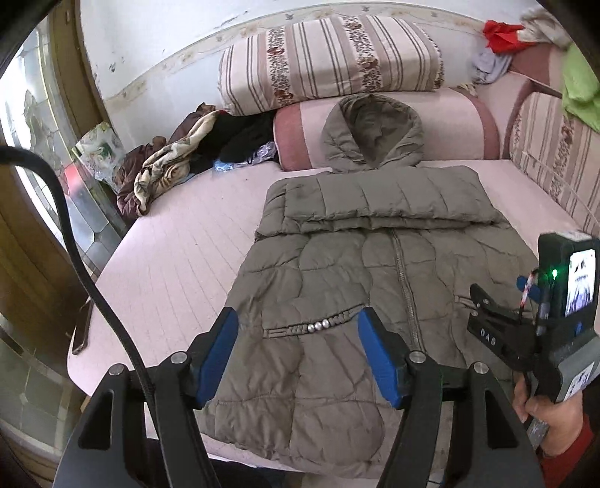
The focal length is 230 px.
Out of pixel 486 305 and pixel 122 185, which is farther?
pixel 122 185

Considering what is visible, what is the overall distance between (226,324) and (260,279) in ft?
0.796

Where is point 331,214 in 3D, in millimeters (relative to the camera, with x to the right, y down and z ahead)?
(54, -62, 382)

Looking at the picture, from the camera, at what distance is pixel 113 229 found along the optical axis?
0.894 metres

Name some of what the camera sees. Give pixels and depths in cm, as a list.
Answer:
- pink bed [180, 240]: 53.6 cm
- grey-green quilted hooded jacket [360, 270]: 32.8 cm

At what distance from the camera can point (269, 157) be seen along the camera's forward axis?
0.759 meters

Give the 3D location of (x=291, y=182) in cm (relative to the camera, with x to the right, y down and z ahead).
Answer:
(-1.5, -14.1, 45.9)

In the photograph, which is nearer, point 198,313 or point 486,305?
point 486,305

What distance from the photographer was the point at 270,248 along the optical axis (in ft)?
1.279

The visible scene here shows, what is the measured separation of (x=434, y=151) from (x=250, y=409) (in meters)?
0.807

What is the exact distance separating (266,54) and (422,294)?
82.5cm

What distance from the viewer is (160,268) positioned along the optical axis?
1.556 ft

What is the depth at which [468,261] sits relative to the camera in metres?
0.285

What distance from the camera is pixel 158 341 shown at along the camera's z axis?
0.332 metres

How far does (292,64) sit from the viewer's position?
0.554m

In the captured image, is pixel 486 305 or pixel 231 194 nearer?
pixel 486 305

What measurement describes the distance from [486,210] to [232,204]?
605 mm

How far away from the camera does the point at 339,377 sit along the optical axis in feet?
0.722
